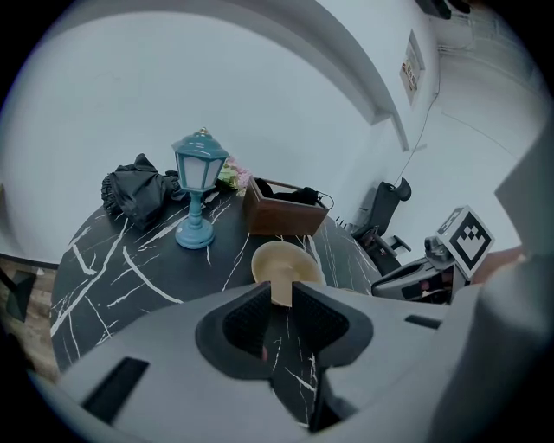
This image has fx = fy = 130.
the spot at pixel (259, 106) to the blue lantern at (198, 195) depth separation (inches) ... 8.9
the spot at pixel (389, 181) depth estimate (inches) ... 45.6
straight-line distance the brown box at (281, 213) to the blue lantern at (198, 195) (inches) ... 6.6
true distance the spot at pixel (179, 198) to the spot at pixel (389, 181) (inches) ... 69.4
the brown box at (281, 213) depth value (inches) ... 11.2
which nearer the spot at pixel (244, 203) vs the spot at pixel (336, 170) ... spot at pixel (244, 203)
the spot at pixel (167, 163) camera depth (inches) ... 14.9
